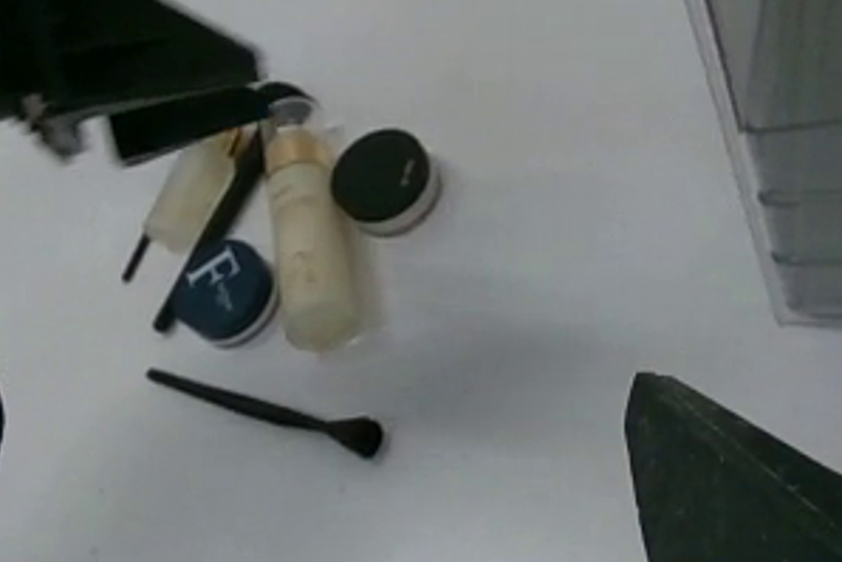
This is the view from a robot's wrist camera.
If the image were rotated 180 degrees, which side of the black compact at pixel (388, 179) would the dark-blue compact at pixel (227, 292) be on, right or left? Right.
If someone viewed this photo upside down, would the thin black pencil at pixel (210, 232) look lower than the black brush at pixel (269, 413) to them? Yes.
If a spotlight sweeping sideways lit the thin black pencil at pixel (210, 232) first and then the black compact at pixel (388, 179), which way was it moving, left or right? Right.
